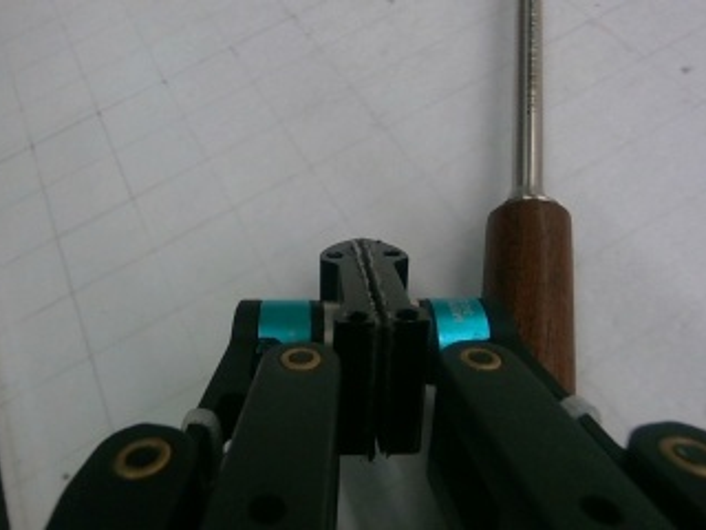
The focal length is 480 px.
[request] Depth reading at the spot at pixel (x=40, y=502)? Reply in plain English.
[reply] In this image, the depth of the spot at pixel (x=40, y=502) is roughly 9.9cm.
[request] Camera distance of the spot at pixel (x=682, y=244)? Reply in plain English.
[reply] The photo places the spot at pixel (x=682, y=244) at a depth of 11.4cm.
[request] The brown wooden handle at (x=530, y=285) — depth? Reply in plain English.
[reply] The photo places the brown wooden handle at (x=530, y=285) at a depth of 10.3cm.
